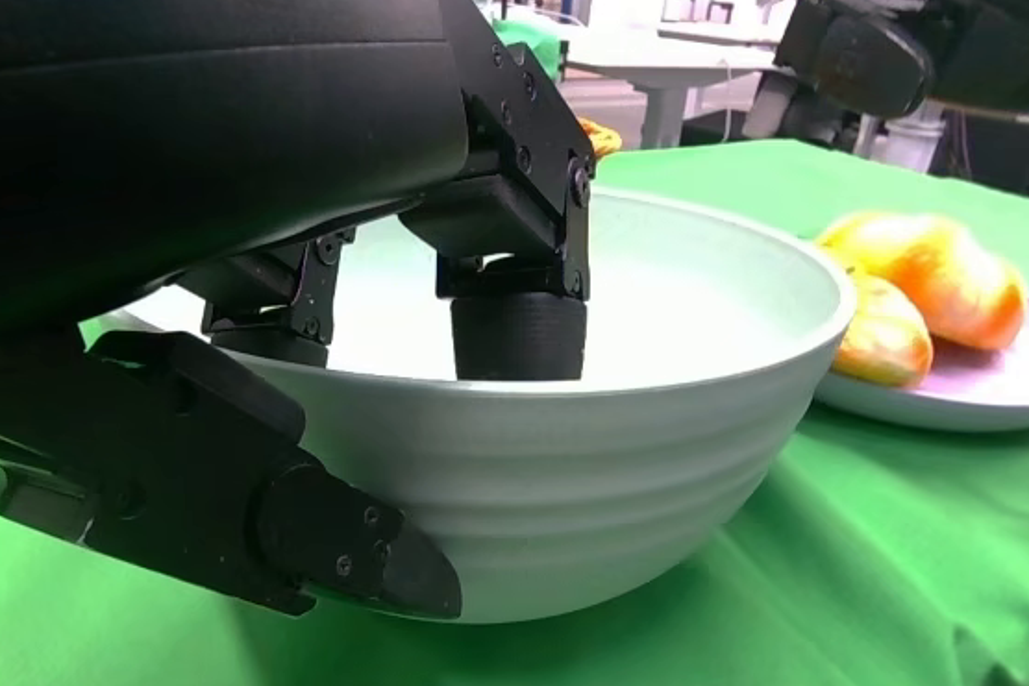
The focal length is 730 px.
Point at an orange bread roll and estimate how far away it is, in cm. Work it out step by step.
Pixel: (967, 293)
Opposite edges: (863, 212), (1015, 333)
Span in the image = sqrt((1015 - 863)^2 + (333 - 212)^2) = 194 px
Real span: about 9.5 cm
Distance from the camera = focal length * real span / span in the image = 730 * 9.5 / 194 = 35.7 cm
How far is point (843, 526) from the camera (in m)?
0.25
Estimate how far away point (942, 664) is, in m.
0.20
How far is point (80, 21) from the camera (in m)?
0.06
